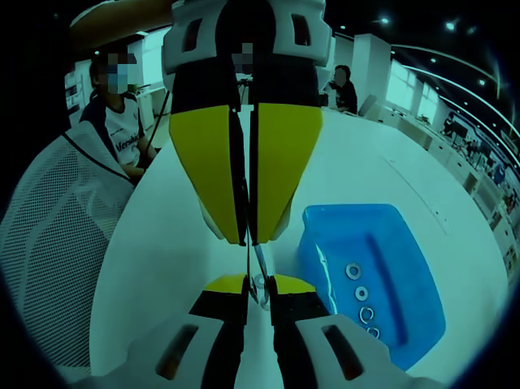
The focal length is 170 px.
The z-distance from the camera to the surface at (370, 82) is two hundred sixty-six centimetres.
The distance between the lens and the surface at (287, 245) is eighteen centimetres.
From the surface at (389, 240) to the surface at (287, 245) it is twelve centimetres.
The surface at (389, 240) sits sixteen centimetres from the camera.
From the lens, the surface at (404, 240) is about thirteen centimetres away.
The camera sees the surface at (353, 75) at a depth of two hundred sixty-seven centimetres.
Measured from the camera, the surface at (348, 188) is twenty-six centimetres away.
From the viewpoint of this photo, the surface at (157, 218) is nineteen centimetres away.
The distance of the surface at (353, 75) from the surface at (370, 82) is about forty-seven centimetres.
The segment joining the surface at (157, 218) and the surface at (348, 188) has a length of twenty-nine centimetres.
